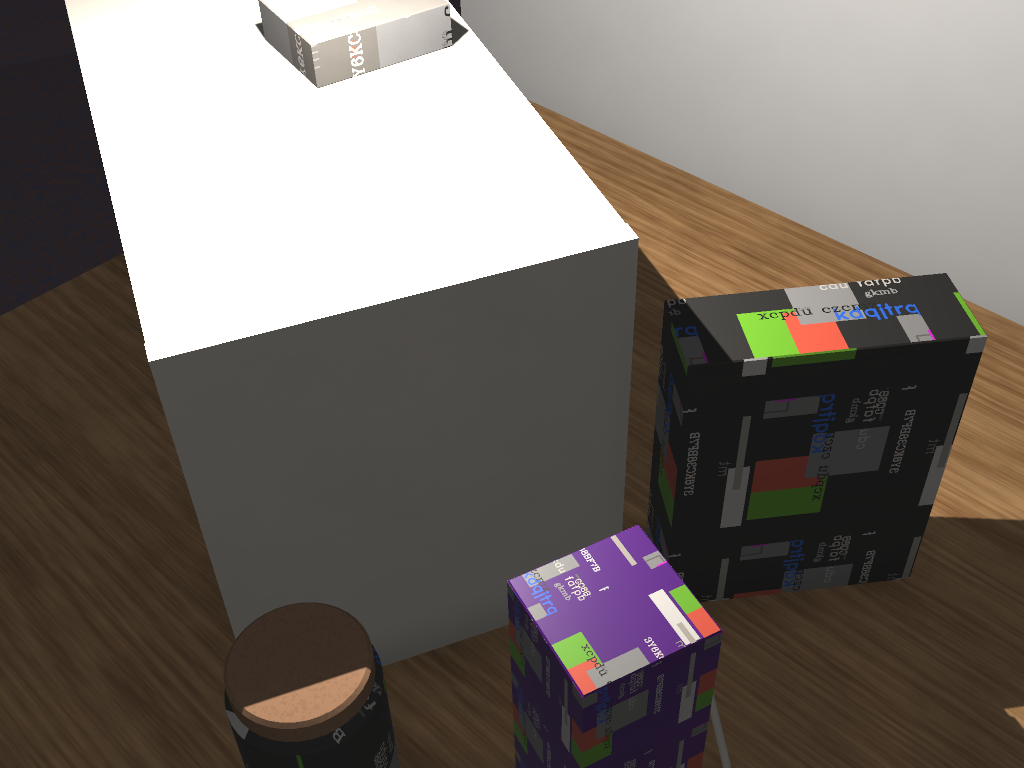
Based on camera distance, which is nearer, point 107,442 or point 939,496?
point 939,496

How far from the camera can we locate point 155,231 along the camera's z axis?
595 millimetres

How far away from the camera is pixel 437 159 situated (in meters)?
0.638

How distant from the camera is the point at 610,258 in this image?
582 millimetres

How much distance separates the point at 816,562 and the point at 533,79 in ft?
2.158

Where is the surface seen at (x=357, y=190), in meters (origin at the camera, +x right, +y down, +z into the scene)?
(-0.081, -0.101, 0.618)

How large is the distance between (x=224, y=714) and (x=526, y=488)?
9.07 inches

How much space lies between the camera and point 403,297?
55.0cm

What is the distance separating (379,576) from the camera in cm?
67.3

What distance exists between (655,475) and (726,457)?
0.258ft

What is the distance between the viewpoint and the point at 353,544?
2.123 feet

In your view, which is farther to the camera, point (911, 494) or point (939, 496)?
point (939, 496)

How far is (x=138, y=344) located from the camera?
0.962 meters

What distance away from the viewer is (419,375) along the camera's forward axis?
585 mm

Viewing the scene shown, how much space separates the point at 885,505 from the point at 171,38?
0.532 metres

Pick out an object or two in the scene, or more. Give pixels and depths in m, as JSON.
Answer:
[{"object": "box", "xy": [353, 34], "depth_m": 0.691}]

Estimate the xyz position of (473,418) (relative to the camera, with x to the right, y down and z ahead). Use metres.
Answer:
(-0.020, 0.018, 0.618)
